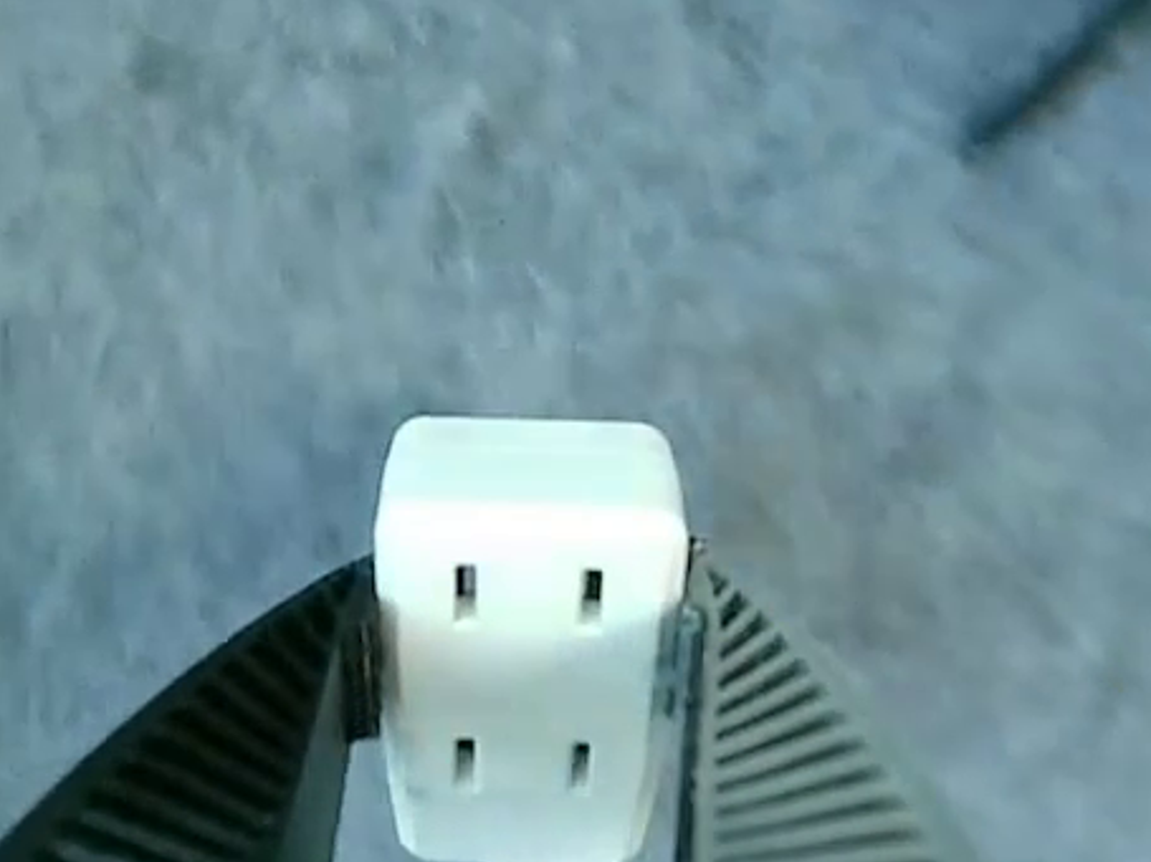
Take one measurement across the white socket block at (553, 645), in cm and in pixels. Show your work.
Real size ≈ 2.9 cm
Opposite edges: (383, 645), (661, 645)
Size in pixels = 661 - 383 = 278 px
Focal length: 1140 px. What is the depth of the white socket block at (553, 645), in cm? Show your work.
Distance from the camera = focal length × real size / size in pixels = 1140 × 2.9 / 278 = 11.9 cm
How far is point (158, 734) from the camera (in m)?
0.099
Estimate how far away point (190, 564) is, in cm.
17.8
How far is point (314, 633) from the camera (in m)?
0.116
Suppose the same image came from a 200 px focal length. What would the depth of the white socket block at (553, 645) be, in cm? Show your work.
Distance from the camera = focal length × real size / size in pixels = 200 × 2.9 / 278 = 2.1 cm
